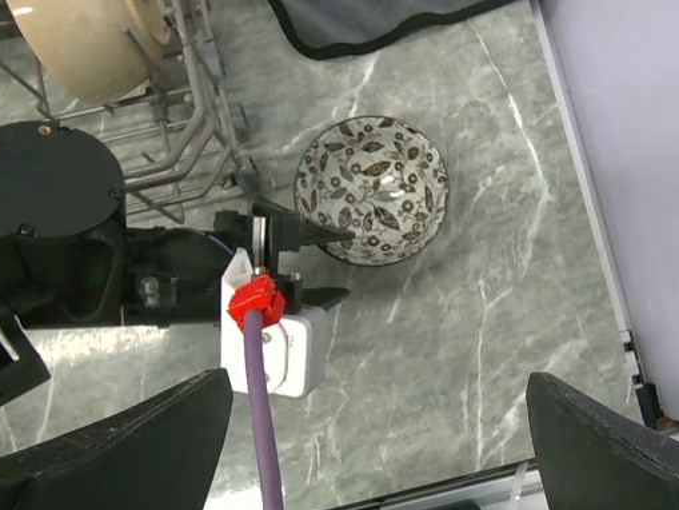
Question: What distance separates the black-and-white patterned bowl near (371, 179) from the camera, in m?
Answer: ~0.443 metres

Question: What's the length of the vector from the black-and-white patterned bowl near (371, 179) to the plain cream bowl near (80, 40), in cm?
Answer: ~22.1 centimetres

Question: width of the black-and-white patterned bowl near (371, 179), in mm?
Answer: ~117 millimetres

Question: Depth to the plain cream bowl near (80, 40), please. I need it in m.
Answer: ~0.331 metres

